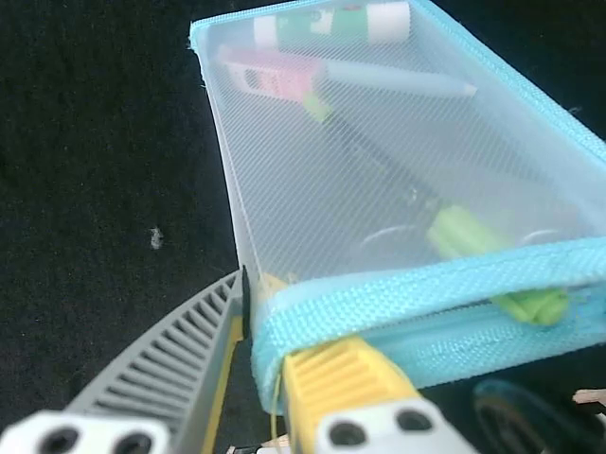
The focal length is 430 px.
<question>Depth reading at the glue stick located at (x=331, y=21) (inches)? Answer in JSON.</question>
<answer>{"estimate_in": 9.5}</answer>
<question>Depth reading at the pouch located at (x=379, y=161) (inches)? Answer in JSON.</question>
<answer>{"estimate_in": 7.6}</answer>
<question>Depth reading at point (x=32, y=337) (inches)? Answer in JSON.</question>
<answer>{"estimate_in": 10.9}</answer>
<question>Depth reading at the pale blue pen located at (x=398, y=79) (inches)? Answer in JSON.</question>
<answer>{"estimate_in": 8.6}</answer>
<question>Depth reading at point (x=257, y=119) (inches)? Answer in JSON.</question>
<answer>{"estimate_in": 8.2}</answer>
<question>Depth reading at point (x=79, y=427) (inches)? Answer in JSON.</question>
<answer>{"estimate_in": 2.8}</answer>
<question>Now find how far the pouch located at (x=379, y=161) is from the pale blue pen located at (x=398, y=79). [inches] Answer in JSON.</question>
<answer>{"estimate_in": 2.1}</answer>
